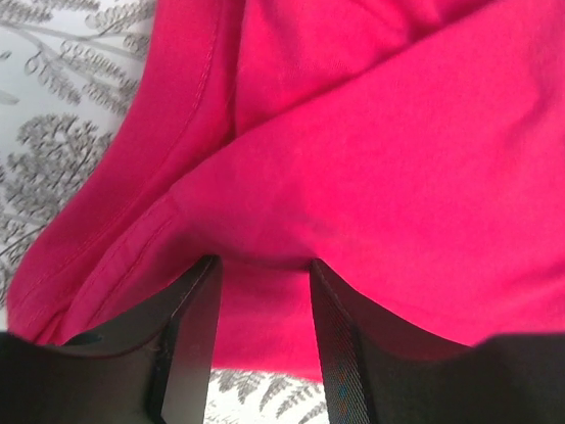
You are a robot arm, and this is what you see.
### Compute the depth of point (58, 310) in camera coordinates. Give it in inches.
Roughly 5.4 inches

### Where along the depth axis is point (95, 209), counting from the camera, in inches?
Roughly 5.1 inches

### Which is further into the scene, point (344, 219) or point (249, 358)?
Point (249, 358)

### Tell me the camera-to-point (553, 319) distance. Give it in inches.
Roughly 7.5 inches

